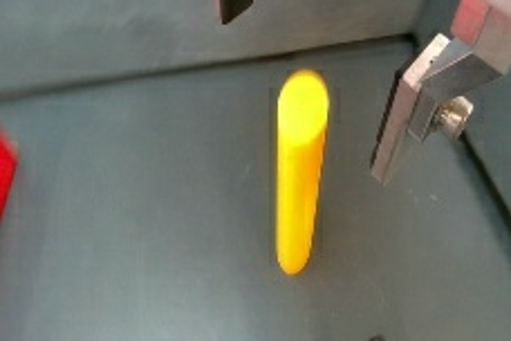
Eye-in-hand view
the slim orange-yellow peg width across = 0.019 m
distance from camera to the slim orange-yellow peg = 0.161 m
